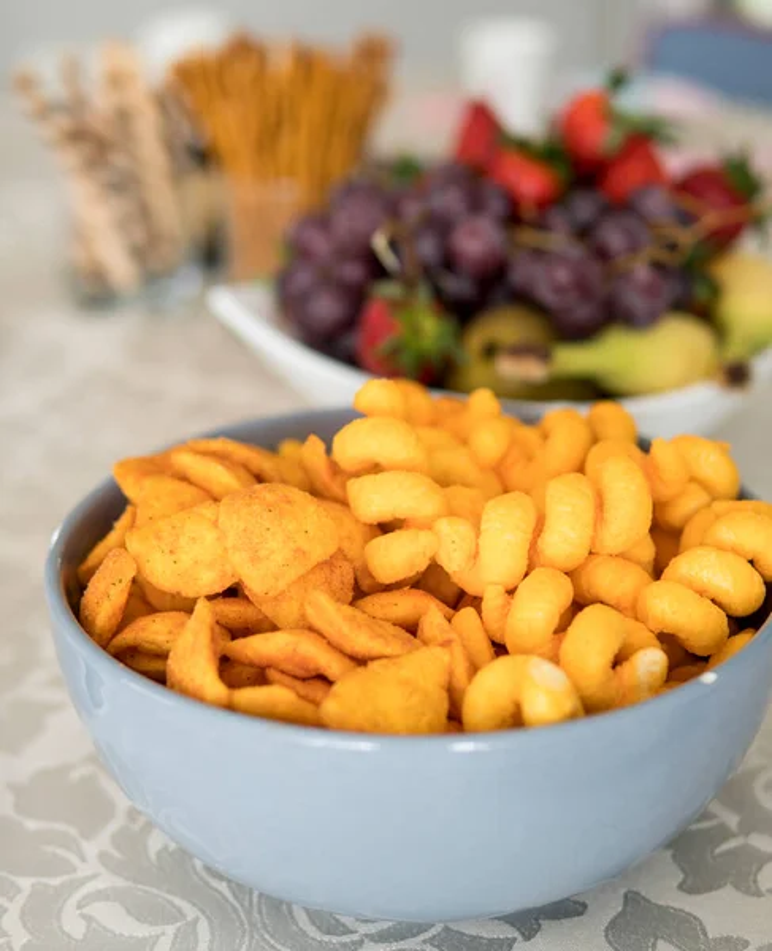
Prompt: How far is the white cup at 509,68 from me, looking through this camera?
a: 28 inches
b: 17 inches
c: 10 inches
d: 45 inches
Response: d

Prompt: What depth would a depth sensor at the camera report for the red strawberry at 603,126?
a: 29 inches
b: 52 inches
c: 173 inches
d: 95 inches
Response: a

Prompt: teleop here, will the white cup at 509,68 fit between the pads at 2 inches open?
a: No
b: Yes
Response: a

